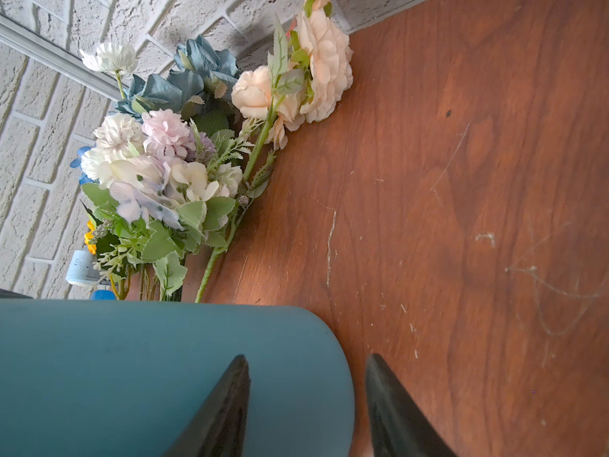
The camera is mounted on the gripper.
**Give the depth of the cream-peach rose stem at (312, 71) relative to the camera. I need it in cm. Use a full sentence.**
Measured from the camera, the cream-peach rose stem at (312, 71) is 19.9 centimeters away.

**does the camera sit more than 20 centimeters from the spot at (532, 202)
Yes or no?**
no

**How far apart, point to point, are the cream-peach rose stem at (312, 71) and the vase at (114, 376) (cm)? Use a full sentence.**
Measured point to point, the cream-peach rose stem at (312, 71) and the vase at (114, 376) are 20.8 centimeters apart.

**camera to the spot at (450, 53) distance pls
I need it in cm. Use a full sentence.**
In camera coordinates, the spot at (450, 53) has a depth of 16.2 centimeters.

